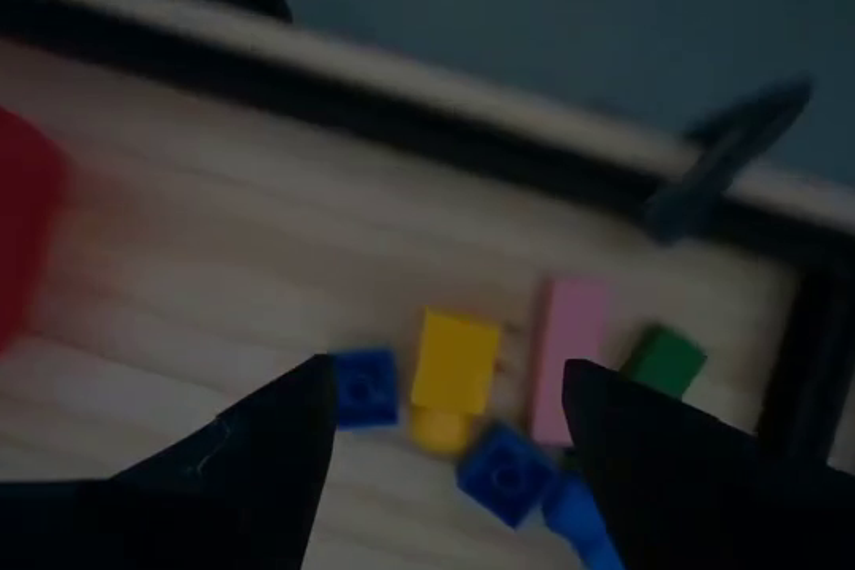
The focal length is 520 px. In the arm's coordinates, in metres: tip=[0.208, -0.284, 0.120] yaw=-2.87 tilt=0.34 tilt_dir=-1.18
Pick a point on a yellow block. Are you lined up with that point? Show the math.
Yellow block: at (460, 340)
Going straight down, the gripper lands at: (443, 329)
Offset right in the picture: about 0.007 m
Offset up in the picture: about -0.005 m
Picture right, in the arm's axes = (cos(yaw), sin(yaw)) = (cos(-2.87), sin(-2.87)) = (-0.963, -0.268)
Picture up, in the arm's axes = (-sin(yaw), cos(yaw)) = (0.268, -0.963)
Move = offset right * picture right + offset up * picture up = 0.007 * (-0.963, -0.268) + (-0.005) * (0.268, -0.963) = (-0.008, 0.003) m
Target = tip + move = (0.208, -0.284) + (-0.008, 0.003) = (0.200, -0.281) m
Length of the move = sqrt((-0.008)^2 + 0.003^2) = 0.009 m
Lined up (within 0.02 m)? 0.009 < 0.02, so yes
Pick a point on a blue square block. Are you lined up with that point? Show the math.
Blue square block: at (506, 473)
Going straight down, the gripper lands at: (443, 329)
Offset right in the picture: about 0.029 m
Offset up in the picture: about -0.065 m
Picture right, in the arm's axes = (cos(yaw), sin(yaw)) = (cos(-2.87), sin(-2.87)) = (-0.963, -0.268)
Picture up, in the arm's axes = (-sin(yaw), cos(yaw)) = (0.268, -0.963)
Move = offset right * picture right + offset up * picture up = 0.029 * (-0.963, -0.268) + (-0.065) * (0.268, -0.963) = (-0.045, 0.055) m
Target = tip + move = (0.208, -0.284) + (-0.045, 0.055) = (0.163, -0.229) m
Length of the move = sqrt((-0.045)^2 + 0.055^2) = 0.071 m
Lined up (within 0.02 m)? 0.071 >= 0.02, so no
